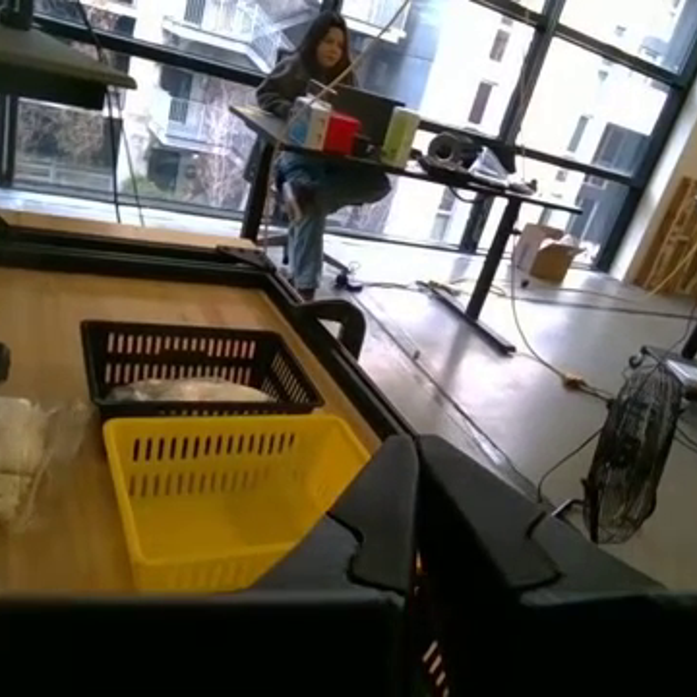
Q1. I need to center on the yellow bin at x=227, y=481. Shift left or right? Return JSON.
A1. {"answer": "left"}

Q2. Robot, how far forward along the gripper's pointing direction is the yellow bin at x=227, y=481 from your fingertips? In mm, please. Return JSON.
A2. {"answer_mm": 248}

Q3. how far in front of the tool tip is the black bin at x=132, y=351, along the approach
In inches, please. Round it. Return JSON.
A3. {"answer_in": 14}

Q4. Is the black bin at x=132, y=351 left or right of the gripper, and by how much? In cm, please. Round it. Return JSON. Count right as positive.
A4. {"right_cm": -19}

